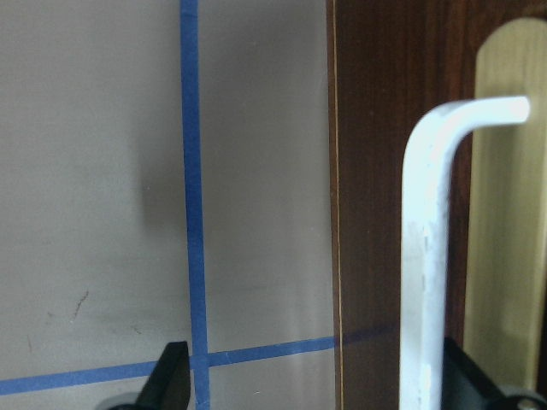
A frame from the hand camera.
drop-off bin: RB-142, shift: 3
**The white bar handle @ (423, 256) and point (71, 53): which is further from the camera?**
Point (71, 53)

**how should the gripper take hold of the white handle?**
Close the fingers around its straight section.

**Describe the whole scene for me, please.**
A white bar handle with a bent end stands out from a dark brown wood-grain panel, with a pale yellowish rounded plate behind it. To the left is a plain grey surface with blue lines that look like tape, one running up the view and one running across. Black gripper parts show along the bottom edge.

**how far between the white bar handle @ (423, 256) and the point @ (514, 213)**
3.3 centimeters

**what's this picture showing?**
A close view of a white handle on a dark wood-grain panel, beside a grey surface marked with blue lines.

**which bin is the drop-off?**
The drop-off bin is RB-142.

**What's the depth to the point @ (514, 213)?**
12.1 centimeters

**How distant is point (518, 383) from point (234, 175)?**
18.2 centimeters

